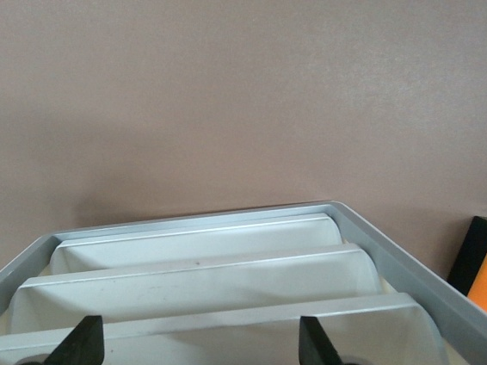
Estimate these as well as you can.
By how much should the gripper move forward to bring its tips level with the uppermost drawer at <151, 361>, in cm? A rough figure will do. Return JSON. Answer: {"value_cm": 2}
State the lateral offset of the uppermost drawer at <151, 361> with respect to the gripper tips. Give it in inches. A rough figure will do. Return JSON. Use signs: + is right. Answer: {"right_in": -1}
